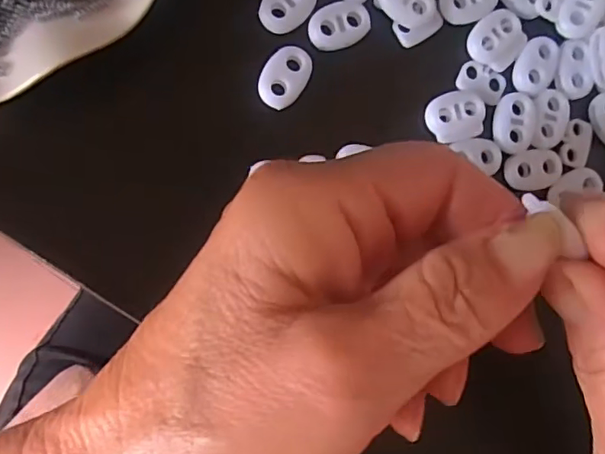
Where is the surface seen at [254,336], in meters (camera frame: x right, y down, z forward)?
(-0.009, 0.021, 0.105)

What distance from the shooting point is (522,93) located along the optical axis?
21.0cm

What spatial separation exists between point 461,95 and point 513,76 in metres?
0.02

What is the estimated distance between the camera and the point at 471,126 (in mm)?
204

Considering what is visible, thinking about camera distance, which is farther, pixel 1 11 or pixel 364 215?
pixel 1 11

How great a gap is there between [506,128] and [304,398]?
0.485 feet

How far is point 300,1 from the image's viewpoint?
195 millimetres

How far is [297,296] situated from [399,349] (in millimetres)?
22

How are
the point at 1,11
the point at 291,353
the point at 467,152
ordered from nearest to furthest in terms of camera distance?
the point at 291,353 → the point at 1,11 → the point at 467,152

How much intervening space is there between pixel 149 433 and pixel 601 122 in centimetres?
19.9

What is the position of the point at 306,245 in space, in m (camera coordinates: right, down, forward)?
(0.001, 0.004, 0.109)

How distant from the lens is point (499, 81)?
0.691 feet

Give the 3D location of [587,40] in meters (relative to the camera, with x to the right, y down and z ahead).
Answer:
(0.108, -0.071, 0.210)

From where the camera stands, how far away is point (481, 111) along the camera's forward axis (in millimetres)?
206

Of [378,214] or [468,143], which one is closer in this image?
[378,214]

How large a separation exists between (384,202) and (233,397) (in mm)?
51

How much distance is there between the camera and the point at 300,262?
0.11 meters

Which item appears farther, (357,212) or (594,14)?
(594,14)

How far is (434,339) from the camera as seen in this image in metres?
0.11

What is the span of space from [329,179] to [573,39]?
0.15 meters

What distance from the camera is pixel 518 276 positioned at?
4.60 inches

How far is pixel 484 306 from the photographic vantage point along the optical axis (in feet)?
0.36

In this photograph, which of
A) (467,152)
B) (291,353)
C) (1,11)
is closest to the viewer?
(291,353)
